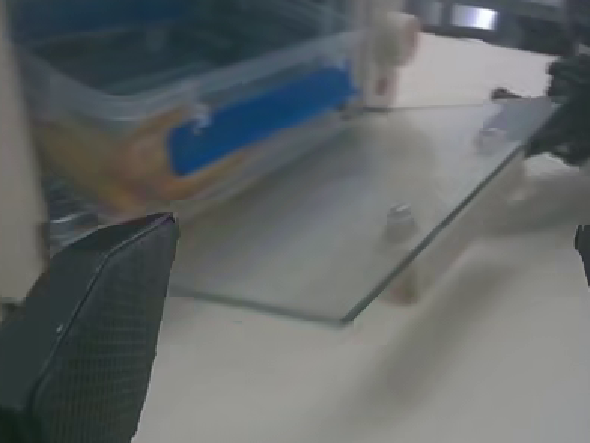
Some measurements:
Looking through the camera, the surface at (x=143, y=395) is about 0.088 m away.
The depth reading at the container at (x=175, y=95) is 0.250 m.
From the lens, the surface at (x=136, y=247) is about 0.084 m away.
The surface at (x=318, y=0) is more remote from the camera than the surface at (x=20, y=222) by 0.138 m.
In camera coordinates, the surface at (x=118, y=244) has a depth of 0.081 m.
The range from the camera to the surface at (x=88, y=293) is 0.070 m.
